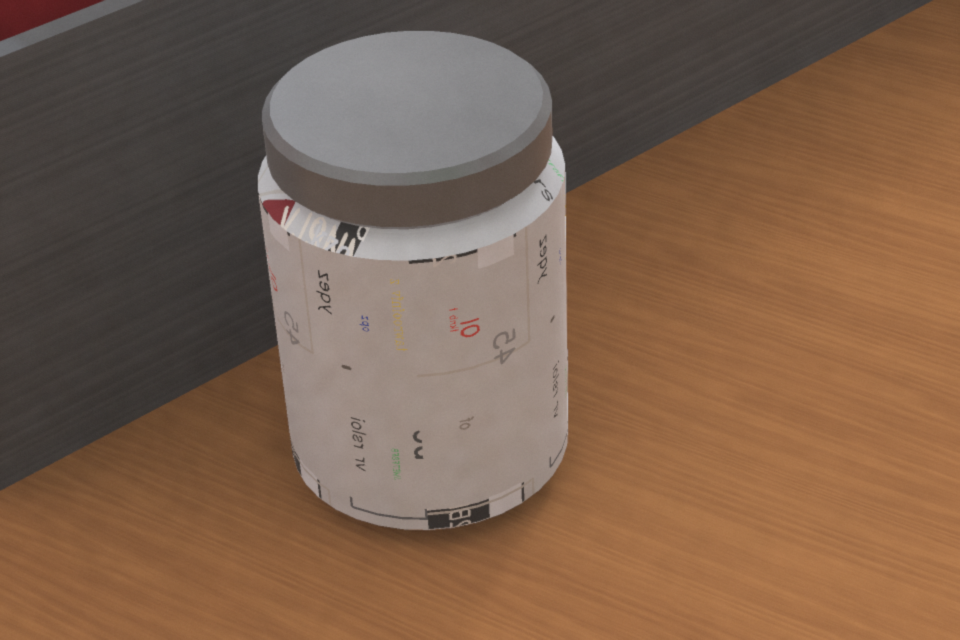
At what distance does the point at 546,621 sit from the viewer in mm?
454

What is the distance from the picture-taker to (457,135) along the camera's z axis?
424 millimetres

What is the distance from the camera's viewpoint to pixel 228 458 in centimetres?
50.4

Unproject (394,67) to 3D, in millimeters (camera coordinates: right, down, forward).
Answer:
(-20, -60, 449)

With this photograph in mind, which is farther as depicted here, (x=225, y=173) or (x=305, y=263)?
(x=225, y=173)

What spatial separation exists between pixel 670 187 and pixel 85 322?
0.20 m

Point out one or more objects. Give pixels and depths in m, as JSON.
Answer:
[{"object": "jar", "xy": [418, 276], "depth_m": 0.424}]

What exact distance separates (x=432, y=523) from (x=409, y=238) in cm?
8.4

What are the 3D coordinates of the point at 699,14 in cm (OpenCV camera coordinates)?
(7.0, -9.7, 60.2)

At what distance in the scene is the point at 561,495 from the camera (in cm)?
48.8

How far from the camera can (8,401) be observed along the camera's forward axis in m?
0.49

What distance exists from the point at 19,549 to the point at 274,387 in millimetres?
86

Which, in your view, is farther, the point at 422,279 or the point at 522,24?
the point at 522,24

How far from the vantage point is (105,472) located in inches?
19.76

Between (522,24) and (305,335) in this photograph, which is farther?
(522,24)

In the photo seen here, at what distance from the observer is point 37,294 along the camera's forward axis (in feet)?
1.56

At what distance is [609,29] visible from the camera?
0.58 meters

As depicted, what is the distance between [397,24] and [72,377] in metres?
0.13
